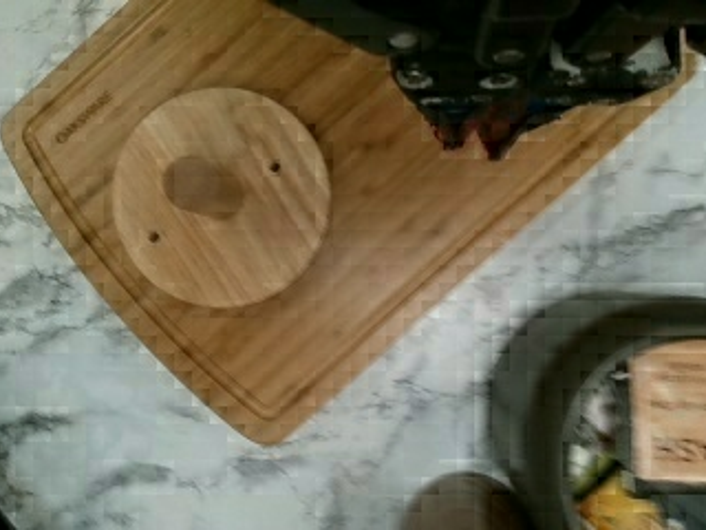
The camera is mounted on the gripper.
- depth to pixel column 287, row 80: 46.2cm.
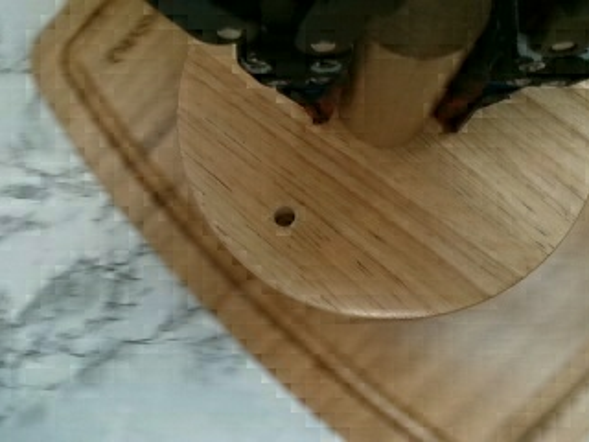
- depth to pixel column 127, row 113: 25.6cm.
